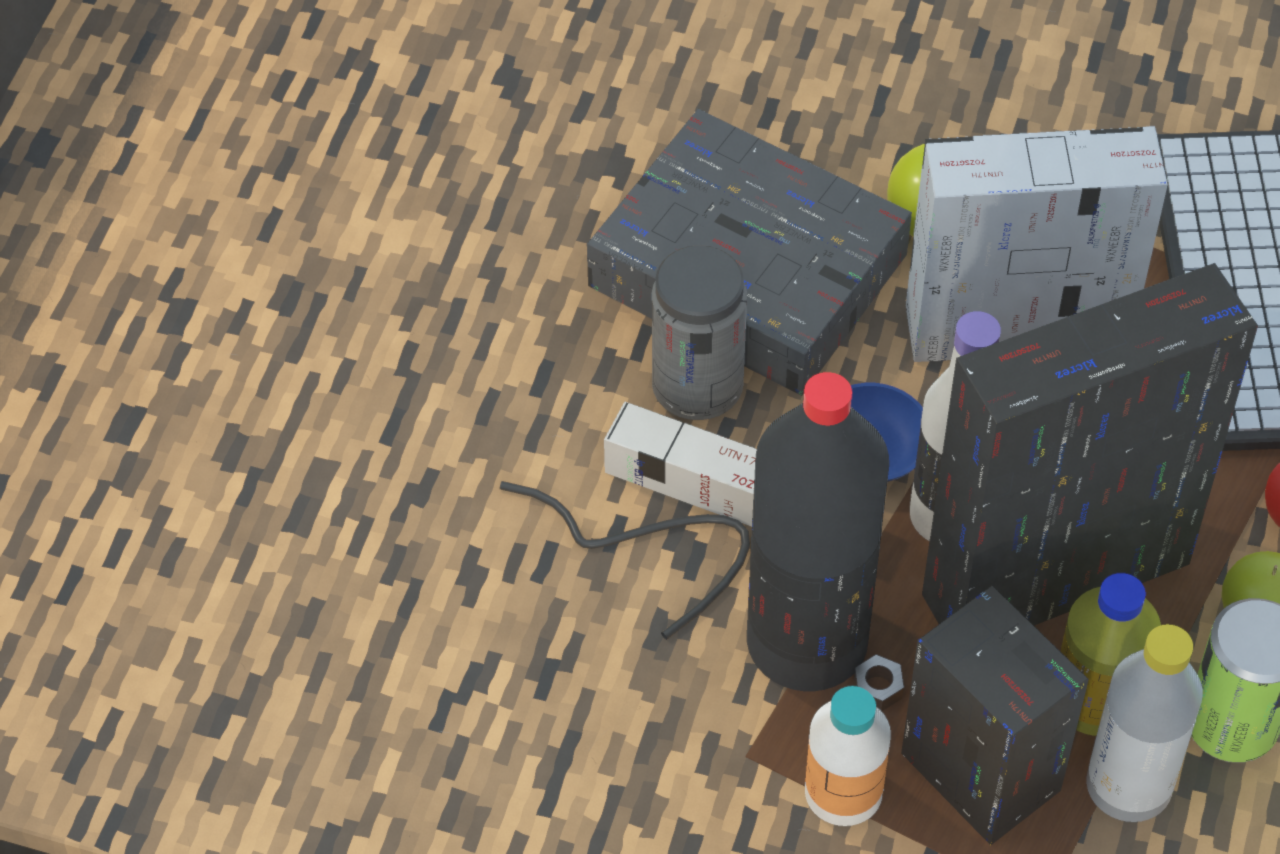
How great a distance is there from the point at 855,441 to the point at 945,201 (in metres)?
0.279

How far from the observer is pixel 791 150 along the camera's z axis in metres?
2.371

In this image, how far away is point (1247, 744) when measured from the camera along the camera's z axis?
6.659 feet

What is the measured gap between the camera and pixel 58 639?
83.37 inches

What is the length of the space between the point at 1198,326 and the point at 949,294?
0.312 m

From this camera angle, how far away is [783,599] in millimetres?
1994

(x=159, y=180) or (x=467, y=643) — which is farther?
(x=159, y=180)

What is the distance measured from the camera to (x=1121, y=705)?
6.313 ft

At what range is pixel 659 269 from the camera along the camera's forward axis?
2132 mm

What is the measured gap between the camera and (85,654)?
6.924ft

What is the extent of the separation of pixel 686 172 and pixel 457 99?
0.755 ft

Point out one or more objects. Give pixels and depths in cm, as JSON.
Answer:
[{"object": "bottle", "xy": [815, 539], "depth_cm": 191.9}]

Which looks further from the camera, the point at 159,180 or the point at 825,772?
the point at 159,180

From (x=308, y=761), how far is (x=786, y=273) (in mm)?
522

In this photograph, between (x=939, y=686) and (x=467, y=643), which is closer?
(x=939, y=686)

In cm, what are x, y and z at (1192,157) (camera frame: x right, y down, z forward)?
(44.2, -21.5, 234.0)

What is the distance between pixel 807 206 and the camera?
2267mm

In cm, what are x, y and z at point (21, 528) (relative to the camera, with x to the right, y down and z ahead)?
(-45.9, 7.5, 217.1)
